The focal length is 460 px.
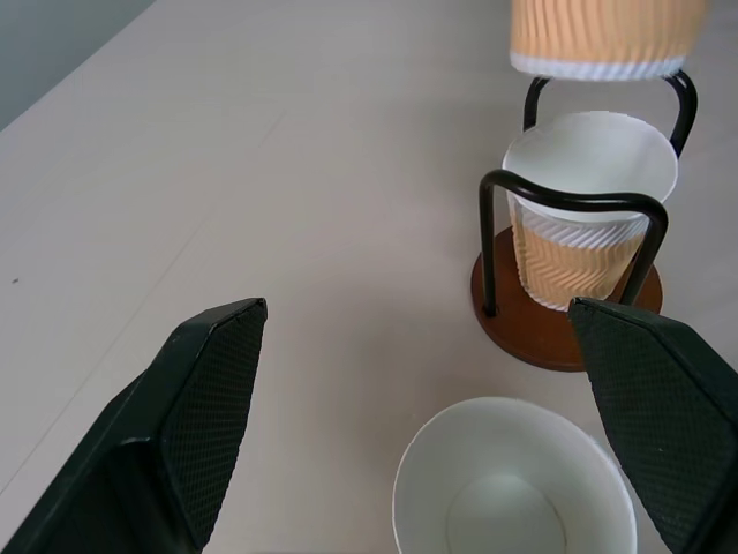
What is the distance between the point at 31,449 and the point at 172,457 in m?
0.32

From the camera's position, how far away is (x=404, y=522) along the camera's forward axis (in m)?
0.16

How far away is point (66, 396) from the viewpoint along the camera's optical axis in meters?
0.31

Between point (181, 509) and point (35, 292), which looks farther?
point (35, 292)

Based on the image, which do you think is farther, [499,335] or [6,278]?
[6,278]

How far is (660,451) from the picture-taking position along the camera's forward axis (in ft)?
0.24

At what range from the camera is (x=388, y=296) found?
29.8cm

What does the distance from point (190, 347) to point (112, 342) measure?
303 mm

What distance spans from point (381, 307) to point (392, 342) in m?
0.03

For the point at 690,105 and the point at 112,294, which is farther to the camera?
the point at 112,294

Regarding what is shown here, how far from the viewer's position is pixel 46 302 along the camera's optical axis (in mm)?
366

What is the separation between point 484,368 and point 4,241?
1.470 feet

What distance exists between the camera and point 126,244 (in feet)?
1.25

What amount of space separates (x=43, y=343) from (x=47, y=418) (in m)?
0.07

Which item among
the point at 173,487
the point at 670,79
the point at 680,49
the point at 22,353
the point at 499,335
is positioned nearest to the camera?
the point at 173,487

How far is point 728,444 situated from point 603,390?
0.03 metres

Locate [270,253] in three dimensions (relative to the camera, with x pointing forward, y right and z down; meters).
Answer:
(0.342, -0.074, -0.019)

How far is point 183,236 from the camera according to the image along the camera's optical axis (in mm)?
372

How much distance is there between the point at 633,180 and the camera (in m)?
0.20

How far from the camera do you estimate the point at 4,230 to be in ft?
1.41

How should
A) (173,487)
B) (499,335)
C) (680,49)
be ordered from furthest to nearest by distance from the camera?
1. (499,335)
2. (680,49)
3. (173,487)

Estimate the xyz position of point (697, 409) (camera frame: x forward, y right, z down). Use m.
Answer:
(0.064, 0.047, 0.019)

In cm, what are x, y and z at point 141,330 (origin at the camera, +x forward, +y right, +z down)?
(32.8, -16.6, 3.8)
